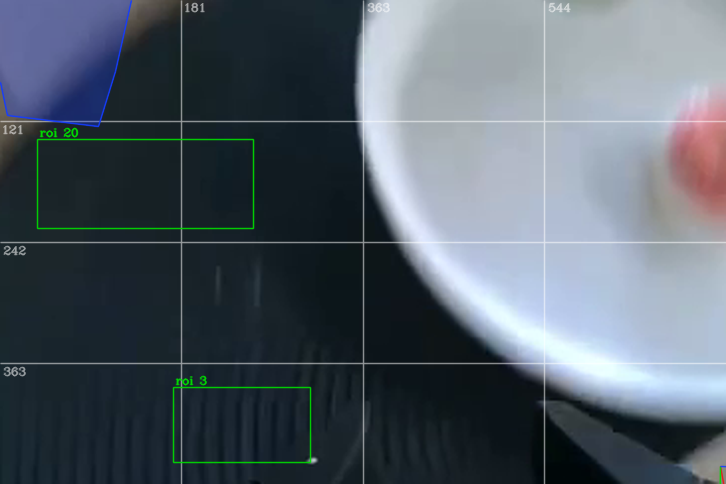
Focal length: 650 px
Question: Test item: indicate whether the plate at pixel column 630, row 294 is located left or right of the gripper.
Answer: Right

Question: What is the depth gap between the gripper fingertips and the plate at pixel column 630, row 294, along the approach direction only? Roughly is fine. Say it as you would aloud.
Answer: Four inches

